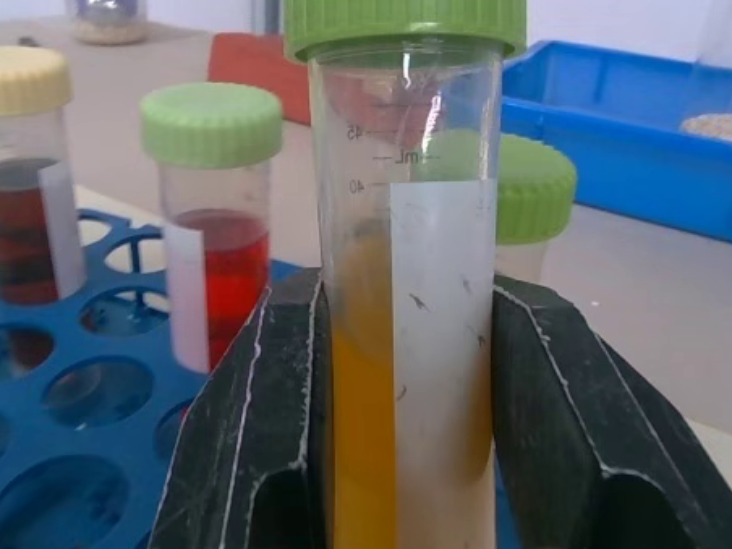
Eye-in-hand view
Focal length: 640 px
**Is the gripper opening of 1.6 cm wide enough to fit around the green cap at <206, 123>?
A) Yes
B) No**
B)

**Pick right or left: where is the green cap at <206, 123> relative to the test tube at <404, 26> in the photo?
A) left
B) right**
A)

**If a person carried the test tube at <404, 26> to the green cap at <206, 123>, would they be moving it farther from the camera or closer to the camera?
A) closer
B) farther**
B)

